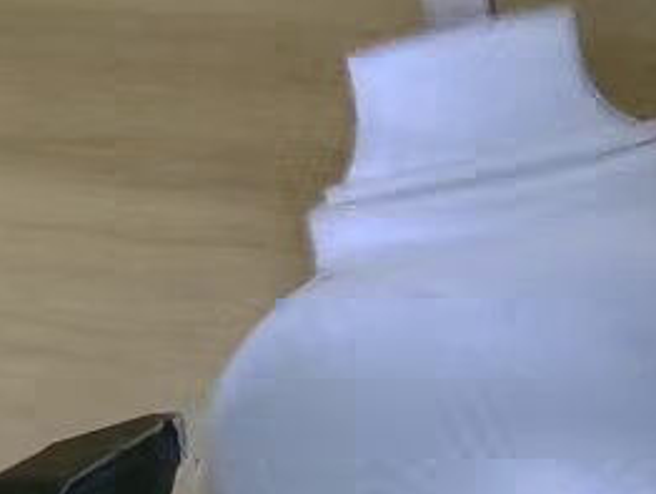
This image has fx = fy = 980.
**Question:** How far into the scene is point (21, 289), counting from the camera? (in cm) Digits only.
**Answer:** 13.5

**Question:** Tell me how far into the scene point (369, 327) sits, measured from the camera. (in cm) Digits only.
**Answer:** 8.2

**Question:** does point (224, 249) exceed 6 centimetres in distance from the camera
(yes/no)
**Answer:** yes

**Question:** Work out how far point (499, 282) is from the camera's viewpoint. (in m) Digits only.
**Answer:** 0.080

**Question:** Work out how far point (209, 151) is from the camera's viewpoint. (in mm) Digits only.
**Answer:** 125

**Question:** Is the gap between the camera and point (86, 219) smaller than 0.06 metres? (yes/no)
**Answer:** no

